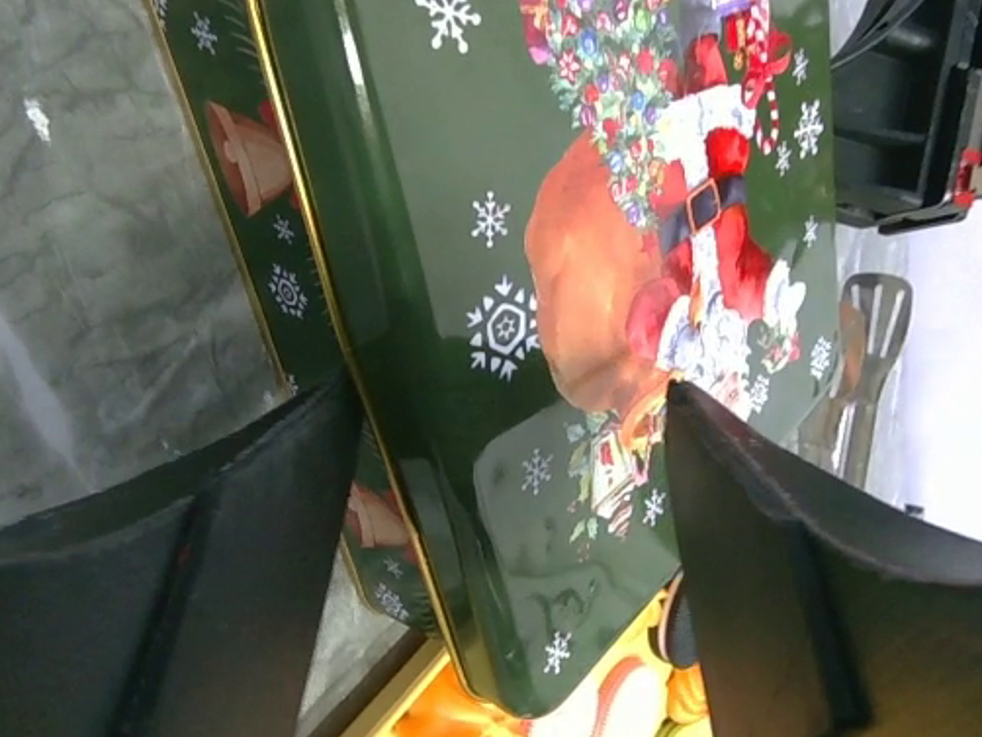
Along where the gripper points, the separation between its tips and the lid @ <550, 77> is 0.03 m.
